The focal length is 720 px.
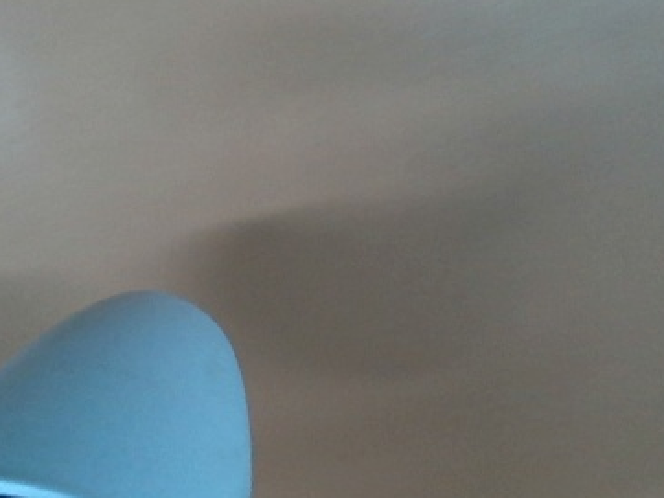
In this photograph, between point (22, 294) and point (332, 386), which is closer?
point (22, 294)

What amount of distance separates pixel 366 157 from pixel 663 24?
139mm

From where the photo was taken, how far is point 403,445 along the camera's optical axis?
0.338m

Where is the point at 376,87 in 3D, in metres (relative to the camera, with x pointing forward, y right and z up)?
(0.299, 0.017, 0.065)

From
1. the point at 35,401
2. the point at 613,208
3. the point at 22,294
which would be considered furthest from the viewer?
the point at 613,208

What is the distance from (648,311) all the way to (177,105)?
23.9cm

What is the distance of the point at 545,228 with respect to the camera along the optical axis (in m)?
0.329

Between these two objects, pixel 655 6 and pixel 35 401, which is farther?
pixel 655 6

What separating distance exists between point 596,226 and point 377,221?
0.338 ft

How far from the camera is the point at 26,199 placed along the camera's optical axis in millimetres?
278

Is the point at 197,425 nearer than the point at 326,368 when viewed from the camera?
Yes

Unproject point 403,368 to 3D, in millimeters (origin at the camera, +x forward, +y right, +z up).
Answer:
(329, 33, -55)

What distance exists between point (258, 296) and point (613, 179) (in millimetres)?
167

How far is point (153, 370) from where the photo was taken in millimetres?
147

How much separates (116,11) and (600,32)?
0.651ft

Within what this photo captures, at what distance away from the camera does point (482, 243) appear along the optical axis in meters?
0.324

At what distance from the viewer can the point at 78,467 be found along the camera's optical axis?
11.1cm

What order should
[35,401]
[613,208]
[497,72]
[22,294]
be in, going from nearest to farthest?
[35,401]
[22,294]
[497,72]
[613,208]

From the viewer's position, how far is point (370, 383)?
0.327 m

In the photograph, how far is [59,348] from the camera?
14.9 cm

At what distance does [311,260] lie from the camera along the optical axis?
1.012 ft

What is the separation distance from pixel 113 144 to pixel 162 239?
1.69 inches

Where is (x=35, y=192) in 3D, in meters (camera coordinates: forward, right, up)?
(0.278, -0.118, 0.023)
